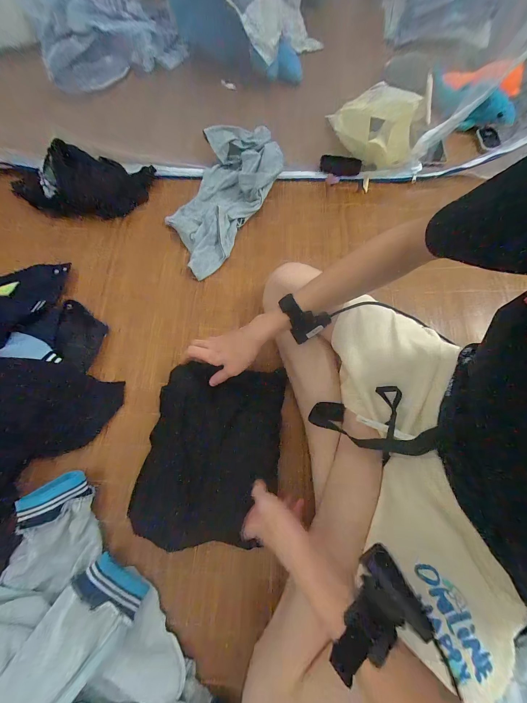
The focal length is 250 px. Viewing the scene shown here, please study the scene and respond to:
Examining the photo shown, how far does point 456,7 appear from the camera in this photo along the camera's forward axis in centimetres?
70.5

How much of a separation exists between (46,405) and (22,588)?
27.4 cm

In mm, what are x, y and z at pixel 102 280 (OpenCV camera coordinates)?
(-364, -160, 565)

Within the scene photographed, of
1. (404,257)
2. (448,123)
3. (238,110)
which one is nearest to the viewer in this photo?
(404,257)

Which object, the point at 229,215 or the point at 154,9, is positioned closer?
the point at 229,215

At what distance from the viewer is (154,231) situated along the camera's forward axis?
2.026 ft

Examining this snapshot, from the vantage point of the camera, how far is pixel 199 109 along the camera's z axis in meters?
0.910

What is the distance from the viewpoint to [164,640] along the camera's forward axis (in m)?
0.360

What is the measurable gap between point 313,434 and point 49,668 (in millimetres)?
455

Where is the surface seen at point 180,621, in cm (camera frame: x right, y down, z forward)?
(-12.8, 41.7, 38.6)

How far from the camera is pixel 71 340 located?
0.502 m

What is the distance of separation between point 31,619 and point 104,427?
0.263 meters

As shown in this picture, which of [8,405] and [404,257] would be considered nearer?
[404,257]

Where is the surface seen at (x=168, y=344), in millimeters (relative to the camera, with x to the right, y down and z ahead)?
(-204, -15, 537)

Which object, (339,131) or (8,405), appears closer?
(8,405)

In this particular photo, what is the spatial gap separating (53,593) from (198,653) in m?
0.240

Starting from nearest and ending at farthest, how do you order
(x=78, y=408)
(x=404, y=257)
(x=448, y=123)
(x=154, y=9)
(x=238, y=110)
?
(x=404, y=257), (x=78, y=408), (x=448, y=123), (x=154, y=9), (x=238, y=110)

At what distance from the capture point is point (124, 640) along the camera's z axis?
13.51 inches

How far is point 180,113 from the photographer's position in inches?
35.90

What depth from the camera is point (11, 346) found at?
0.456 metres

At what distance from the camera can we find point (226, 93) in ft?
2.813

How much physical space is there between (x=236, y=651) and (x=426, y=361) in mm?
547

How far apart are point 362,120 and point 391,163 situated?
131 mm
